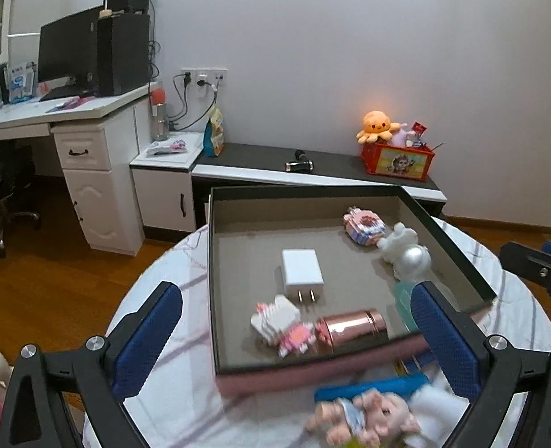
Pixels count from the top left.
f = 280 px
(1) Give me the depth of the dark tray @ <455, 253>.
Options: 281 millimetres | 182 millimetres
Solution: 281 millimetres
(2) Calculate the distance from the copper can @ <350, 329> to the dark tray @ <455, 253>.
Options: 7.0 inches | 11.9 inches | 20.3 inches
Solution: 7.0 inches
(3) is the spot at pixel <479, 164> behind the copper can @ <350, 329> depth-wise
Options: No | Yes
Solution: Yes
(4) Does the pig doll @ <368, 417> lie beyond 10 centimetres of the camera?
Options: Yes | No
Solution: Yes
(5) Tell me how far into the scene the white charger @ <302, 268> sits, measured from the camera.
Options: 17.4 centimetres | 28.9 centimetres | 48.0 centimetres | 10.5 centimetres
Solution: 28.9 centimetres
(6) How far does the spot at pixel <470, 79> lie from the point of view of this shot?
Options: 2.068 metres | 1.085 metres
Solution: 1.085 metres
